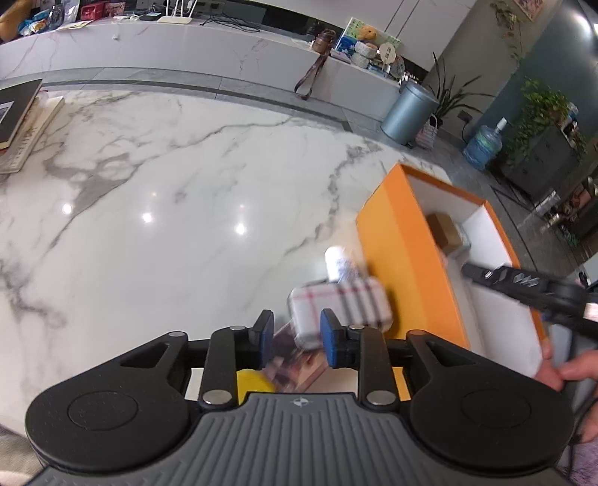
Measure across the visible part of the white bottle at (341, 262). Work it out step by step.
True size ≈ 3.0 cm
Edge pixels: (326, 267), (351, 259)
Size in the image = sqrt((351 - 326)^2 + (267 - 259)^2) = 26 px
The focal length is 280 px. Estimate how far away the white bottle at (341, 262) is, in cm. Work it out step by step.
Distance from the camera = focal length * true size / size in the image = 280 * 3.0 / 26 = 32.3 cm
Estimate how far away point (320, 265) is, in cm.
33.5
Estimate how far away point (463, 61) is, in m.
1.51
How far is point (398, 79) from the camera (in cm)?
157.8
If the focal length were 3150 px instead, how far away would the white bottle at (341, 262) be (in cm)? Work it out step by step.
Distance from the camera = focal length * true size / size in the image = 3150 * 3.0 / 26 = 363.5 cm
